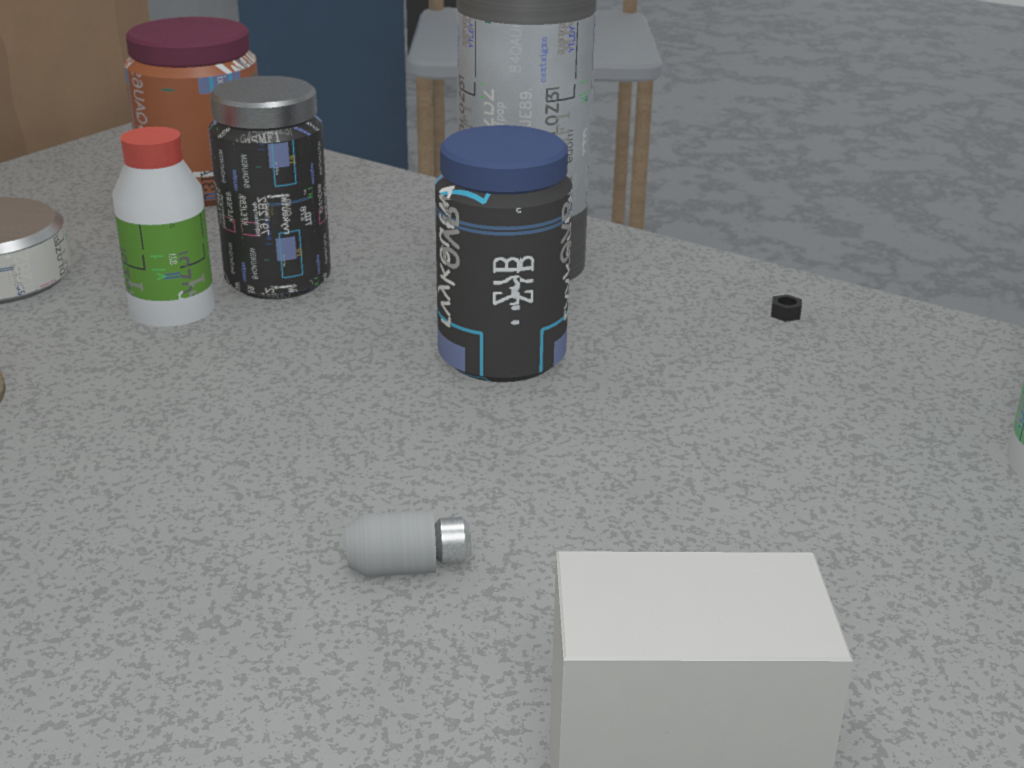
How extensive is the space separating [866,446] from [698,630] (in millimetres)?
264

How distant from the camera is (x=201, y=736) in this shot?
42.1cm

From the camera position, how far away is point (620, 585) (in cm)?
36.7

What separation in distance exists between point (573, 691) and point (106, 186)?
0.64 meters

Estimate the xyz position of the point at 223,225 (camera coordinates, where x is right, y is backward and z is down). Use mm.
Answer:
(-159, -701, -87)

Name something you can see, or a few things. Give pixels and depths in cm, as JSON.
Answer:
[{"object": "plug", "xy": [405, 542], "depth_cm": 48.4}, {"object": "bottle", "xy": [162, 231], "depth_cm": 65.9}]

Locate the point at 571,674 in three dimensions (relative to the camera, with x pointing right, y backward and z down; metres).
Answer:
(0.016, -0.342, 0.078)

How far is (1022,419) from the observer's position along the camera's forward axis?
56.0 cm

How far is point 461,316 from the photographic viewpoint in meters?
0.62

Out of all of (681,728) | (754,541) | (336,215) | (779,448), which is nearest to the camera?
(681,728)

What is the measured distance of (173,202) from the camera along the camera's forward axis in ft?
2.15

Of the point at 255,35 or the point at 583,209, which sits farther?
the point at 255,35

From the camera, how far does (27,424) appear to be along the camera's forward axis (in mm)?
594

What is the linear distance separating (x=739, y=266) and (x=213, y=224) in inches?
13.07

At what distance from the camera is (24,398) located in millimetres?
615

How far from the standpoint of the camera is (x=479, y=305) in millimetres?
610

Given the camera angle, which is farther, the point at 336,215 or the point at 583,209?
the point at 336,215
